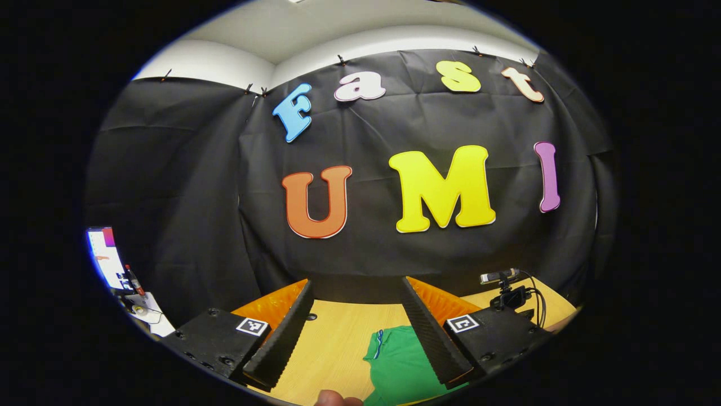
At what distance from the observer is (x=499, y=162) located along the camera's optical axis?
46.5cm

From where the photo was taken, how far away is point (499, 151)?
0.465 m

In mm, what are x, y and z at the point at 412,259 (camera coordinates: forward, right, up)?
(544, 174, -201)

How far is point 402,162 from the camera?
55.6 centimetres

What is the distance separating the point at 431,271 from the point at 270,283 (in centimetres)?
69.2

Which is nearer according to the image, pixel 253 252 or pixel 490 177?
pixel 490 177

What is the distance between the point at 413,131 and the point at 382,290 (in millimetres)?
653

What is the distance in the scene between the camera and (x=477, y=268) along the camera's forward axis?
0.502 m

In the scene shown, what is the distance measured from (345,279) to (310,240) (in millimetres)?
208

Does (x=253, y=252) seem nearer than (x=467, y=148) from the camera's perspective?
No

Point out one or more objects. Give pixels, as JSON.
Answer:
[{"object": "stand", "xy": [504, 288]}]

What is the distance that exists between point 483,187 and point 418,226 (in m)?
0.262

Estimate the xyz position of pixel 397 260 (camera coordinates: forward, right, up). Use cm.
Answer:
(55.4, 12.9, -20.5)

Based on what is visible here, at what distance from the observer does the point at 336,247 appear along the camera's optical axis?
60.4cm

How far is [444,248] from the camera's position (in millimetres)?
520

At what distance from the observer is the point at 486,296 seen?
0.461 metres

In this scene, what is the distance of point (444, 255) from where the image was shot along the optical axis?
52.2cm
